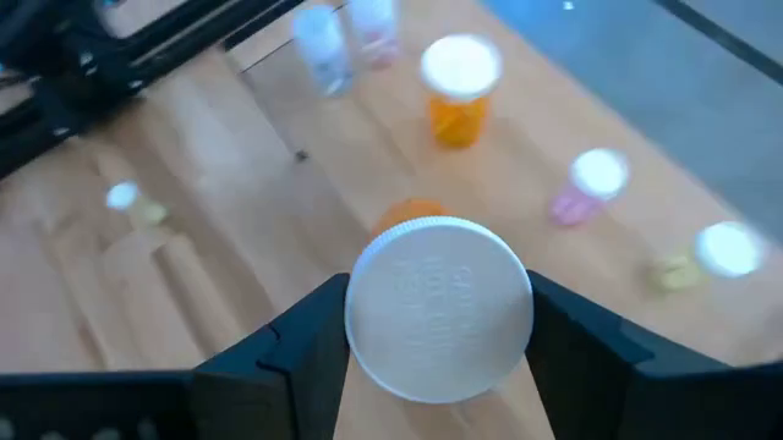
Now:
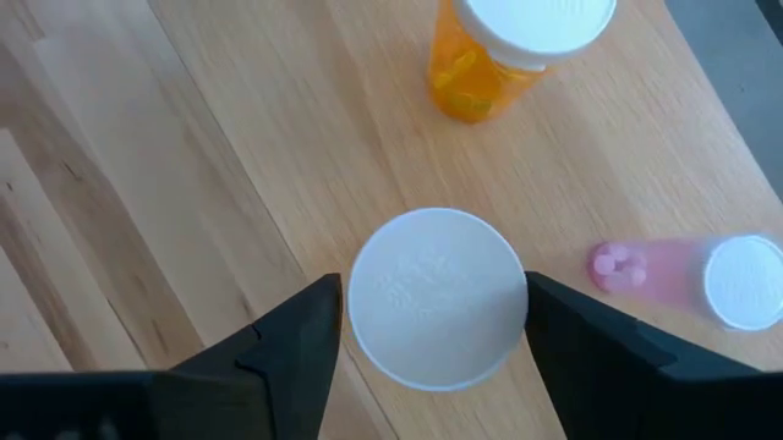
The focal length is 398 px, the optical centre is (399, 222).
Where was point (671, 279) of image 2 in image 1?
[574, 189]
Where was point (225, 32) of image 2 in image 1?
[325, 132]
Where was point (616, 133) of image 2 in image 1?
[548, 139]
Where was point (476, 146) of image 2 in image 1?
[467, 161]
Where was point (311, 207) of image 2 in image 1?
[380, 209]
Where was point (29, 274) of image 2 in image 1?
[195, 325]
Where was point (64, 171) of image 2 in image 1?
[215, 253]
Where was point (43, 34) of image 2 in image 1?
[204, 173]
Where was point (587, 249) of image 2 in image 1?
[546, 203]
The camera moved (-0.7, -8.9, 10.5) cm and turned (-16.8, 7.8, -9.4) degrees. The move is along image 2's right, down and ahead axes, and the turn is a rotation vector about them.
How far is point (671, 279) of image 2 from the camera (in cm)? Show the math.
In image 1: (574, 189)
Lens distortion: small
Without the rotation = (574, 189) rotated by (16.8, -7.8, 9.4) degrees = (533, 96)
Disparity in y = 96 - 279 = -183 px
Pixels from centre = 96 - 222 = -126 px
Depth = (focal length * move down - pixels from centre * move ahead) / disparity = (398 * (-8.9) - (-126) * 10.5) / (-183) = (-3542.2 - (-1323)) / (-183) = -2219.2 / (-183) = 12.1 cm
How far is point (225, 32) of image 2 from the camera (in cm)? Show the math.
In image 1: (325, 132)
Lens distortion: small
Without the rotation = (325, 132) rotated by (16.8, -7.8, 9.4) degrees = (283, -28)
Disparity in y = -28 - 32 = -60 px
Pixels from centre = -28 - 222 = -250 px
Depth = (focal length * move down - pixels from centre * move ahead) / disparity = (398 * (-8.9) - (-250) * 10.5) / (-60) = (-3542.2 - (-2625)) / (-60) = -917.2 / (-60) = 15.3 cm
